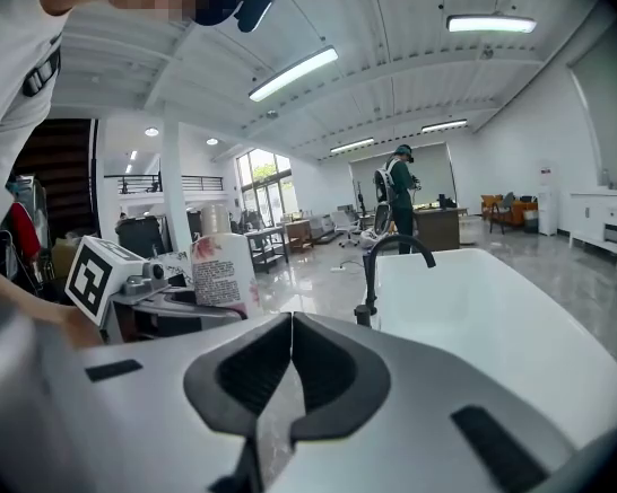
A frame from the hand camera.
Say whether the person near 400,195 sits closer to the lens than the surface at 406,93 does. Yes.
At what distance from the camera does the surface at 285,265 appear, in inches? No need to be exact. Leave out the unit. 142
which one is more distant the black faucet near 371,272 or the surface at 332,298 surface at 332,298
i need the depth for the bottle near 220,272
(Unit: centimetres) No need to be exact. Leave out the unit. 15
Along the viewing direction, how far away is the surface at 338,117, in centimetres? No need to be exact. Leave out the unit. 332
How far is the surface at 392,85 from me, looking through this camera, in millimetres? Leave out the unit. 2182
